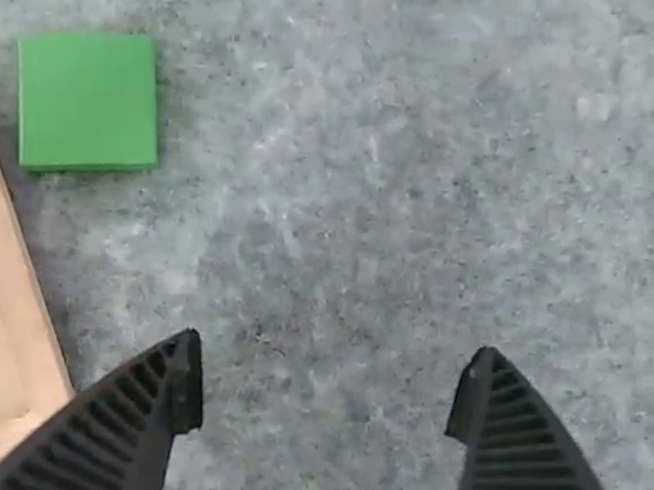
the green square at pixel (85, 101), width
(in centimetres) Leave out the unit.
3.6

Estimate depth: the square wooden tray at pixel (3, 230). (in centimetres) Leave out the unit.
16.3

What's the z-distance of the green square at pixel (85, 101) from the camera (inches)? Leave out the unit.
6.7

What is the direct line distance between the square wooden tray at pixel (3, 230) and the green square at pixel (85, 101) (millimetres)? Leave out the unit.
40

